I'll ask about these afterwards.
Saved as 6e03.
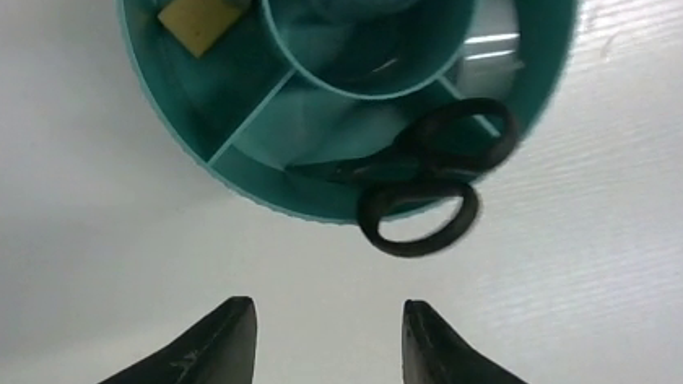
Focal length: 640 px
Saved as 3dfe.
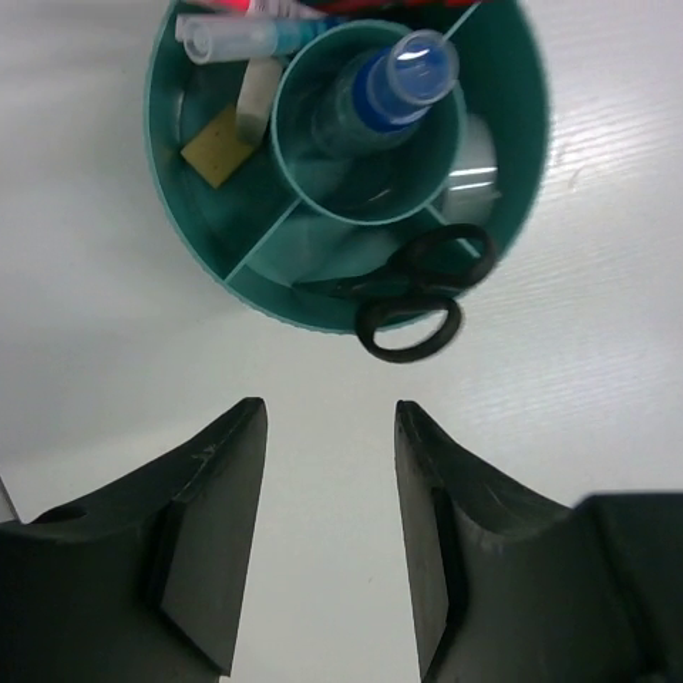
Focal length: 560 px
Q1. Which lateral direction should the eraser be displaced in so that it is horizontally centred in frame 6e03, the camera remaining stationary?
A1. right

